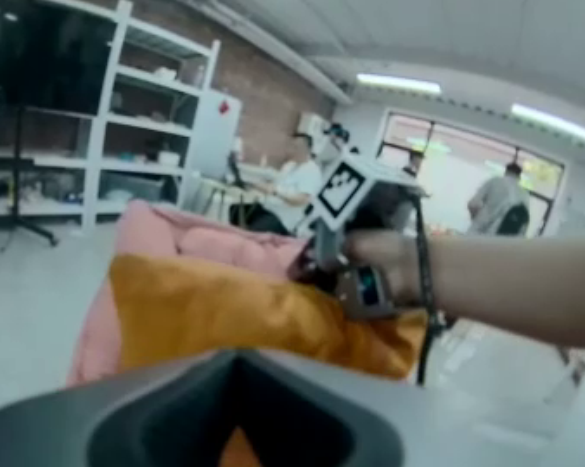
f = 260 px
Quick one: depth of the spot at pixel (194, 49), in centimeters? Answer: That's 202.6 centimeters.
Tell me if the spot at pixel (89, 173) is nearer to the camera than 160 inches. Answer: yes
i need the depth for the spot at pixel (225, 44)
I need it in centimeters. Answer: Close to 287.2 centimeters.
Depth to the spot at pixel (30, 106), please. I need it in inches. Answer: The camera is 42.5 inches from the spot at pixel (30, 106).
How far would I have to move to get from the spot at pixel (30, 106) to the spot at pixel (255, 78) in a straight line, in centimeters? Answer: 305.9 centimeters or so.
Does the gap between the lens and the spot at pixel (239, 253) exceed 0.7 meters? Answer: no
